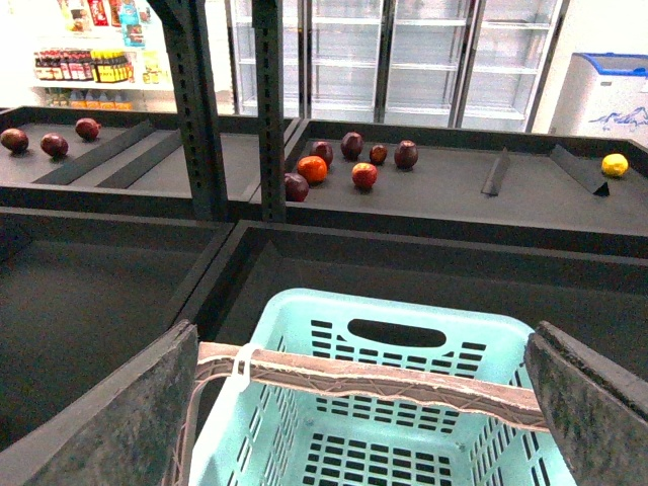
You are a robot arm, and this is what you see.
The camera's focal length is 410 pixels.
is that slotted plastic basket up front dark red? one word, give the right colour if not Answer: Teal
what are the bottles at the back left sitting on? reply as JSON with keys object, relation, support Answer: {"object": "bottles", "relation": "on", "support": "shelf"}
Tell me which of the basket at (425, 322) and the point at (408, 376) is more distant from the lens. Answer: basket at (425, 322)
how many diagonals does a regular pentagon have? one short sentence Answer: A regular pentagon has five diagonals.
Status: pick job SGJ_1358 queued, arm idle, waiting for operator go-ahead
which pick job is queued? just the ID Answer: SGJ_1358
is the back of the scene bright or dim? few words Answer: bright, well lit
